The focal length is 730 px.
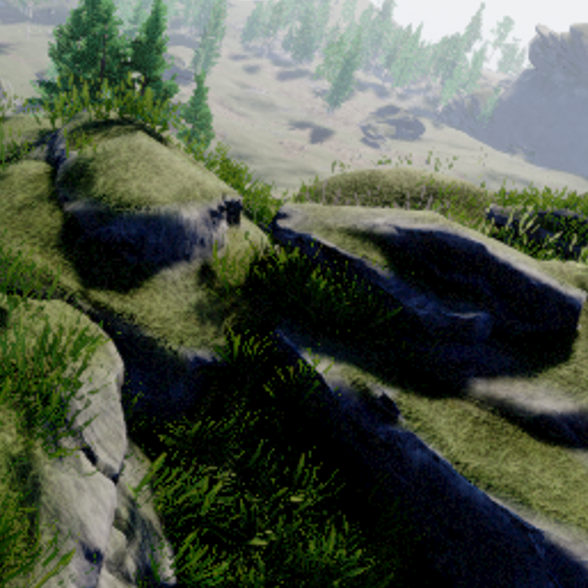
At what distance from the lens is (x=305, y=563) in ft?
22.7

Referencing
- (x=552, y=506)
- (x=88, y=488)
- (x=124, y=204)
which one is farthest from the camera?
(x=124, y=204)

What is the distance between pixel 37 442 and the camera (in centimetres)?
477

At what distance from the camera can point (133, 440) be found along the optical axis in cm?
728

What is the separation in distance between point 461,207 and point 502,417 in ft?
36.7

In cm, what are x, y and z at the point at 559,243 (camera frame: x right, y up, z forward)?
(504, 93, 1644)

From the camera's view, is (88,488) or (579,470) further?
(579,470)

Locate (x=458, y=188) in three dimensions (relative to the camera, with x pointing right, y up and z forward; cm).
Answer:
(342, 229, 1793)

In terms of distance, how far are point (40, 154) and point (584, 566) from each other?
8.30 m

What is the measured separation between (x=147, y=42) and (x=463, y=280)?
101ft

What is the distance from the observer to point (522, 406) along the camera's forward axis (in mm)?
7871

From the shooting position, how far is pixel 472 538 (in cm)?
706

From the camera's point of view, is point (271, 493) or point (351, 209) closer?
point (271, 493)

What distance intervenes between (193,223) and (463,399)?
144 inches

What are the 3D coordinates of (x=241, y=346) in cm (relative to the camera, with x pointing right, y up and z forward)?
(-67, -62, 858)

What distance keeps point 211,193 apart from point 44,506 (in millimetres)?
5869

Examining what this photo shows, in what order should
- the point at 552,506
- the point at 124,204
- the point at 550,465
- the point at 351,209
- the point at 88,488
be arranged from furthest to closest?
the point at 351,209 > the point at 124,204 > the point at 550,465 > the point at 552,506 > the point at 88,488

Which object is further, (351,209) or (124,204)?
(351,209)

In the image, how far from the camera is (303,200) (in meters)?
17.6

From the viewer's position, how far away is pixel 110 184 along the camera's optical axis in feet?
28.3

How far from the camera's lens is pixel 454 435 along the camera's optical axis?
733cm

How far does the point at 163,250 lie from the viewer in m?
8.65

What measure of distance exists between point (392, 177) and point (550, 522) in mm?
12968
